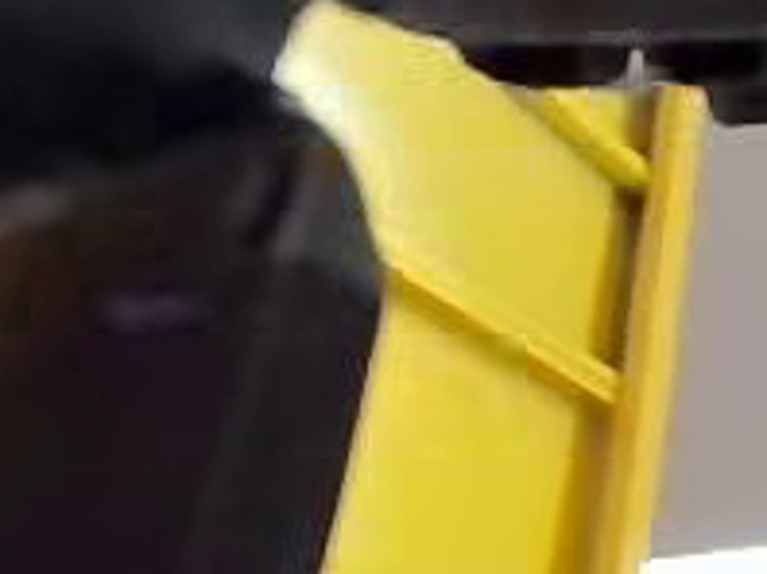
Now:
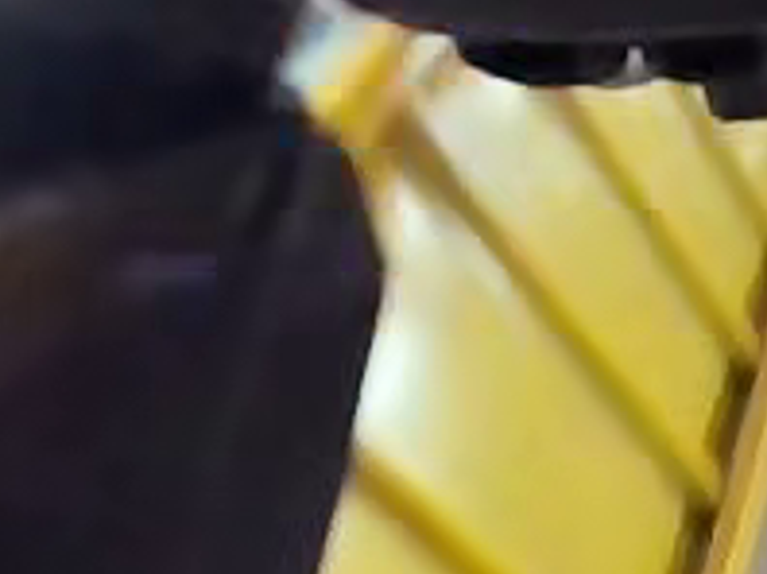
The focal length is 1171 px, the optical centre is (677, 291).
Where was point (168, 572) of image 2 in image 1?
on the gripper
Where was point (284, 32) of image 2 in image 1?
on the gripper
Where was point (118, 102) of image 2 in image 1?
on the gripper
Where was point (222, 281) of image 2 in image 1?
on the gripper
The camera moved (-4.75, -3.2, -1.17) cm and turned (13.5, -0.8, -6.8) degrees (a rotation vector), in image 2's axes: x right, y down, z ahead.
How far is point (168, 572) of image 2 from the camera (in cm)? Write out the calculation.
Same point in image 1: it moves with the camera, so can't triangulate
Depth by eye ≈ 5.8 cm
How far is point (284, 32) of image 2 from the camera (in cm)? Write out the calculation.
Same point in image 1: it moves with the camera, so can't triangulate
Depth by eye ≈ 6.1 cm
